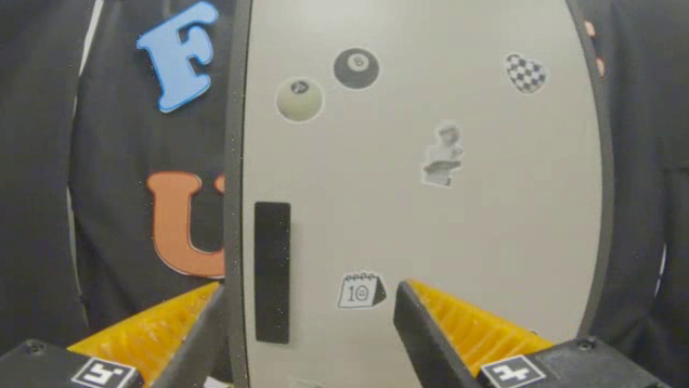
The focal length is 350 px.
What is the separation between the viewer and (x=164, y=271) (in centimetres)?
79.0

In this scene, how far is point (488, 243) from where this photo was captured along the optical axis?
0.31m

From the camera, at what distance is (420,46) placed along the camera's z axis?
30.9 cm

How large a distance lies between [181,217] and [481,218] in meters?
0.71

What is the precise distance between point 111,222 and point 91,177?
16.0cm

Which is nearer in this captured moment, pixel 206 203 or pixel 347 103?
pixel 347 103

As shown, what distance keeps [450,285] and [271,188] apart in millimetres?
204

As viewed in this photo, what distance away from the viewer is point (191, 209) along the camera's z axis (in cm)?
79.2

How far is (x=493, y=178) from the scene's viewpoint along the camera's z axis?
310 millimetres

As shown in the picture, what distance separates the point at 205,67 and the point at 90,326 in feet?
3.19

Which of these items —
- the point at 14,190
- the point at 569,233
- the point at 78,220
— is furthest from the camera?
the point at 78,220

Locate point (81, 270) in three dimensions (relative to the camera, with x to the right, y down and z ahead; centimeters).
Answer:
(-75.2, 29.4, 79.0)

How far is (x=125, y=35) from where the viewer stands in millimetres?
812

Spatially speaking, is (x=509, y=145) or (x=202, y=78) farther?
(x=202, y=78)

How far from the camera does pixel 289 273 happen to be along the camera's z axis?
32.8cm

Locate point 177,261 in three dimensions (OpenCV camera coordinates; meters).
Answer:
(-0.407, 0.206, 0.785)

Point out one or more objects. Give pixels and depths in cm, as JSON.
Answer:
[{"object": "cabinet", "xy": [420, 189], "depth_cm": 31.6}, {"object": "long dark handle", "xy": [272, 272], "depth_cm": 32.8}]

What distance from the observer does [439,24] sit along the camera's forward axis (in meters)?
0.31
